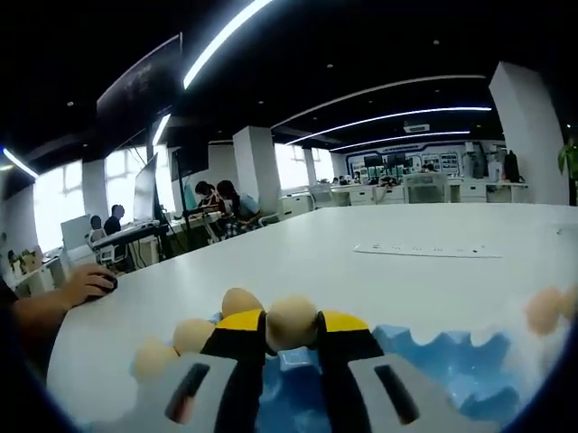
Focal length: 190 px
The estimated depth of the surface at (327, 126) from the camera is four hundred eighty centimetres.
The depth of the surface at (227, 152) is four hundred seventy-seven centimetres.
The vector from the surface at (399, 301) to the surface at (173, 146) has a length of five hundred seven centimetres.
When the surface at (173, 146) and the surface at (399, 301) are compared by camera distance, the farther is the surface at (173, 146).
